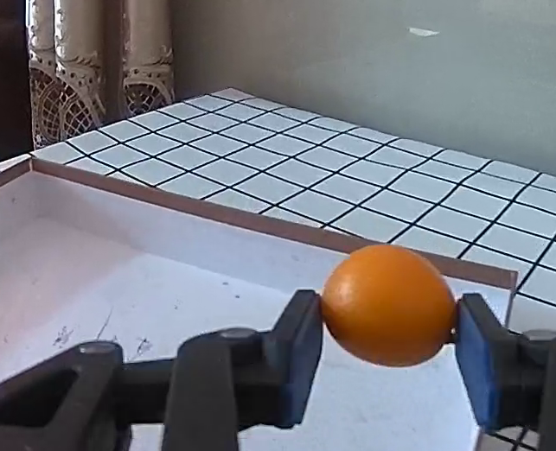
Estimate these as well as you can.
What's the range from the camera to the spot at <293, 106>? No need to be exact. approx. 723 mm
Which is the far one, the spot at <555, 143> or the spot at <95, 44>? the spot at <95, 44>
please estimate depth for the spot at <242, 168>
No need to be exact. approx. 541 mm
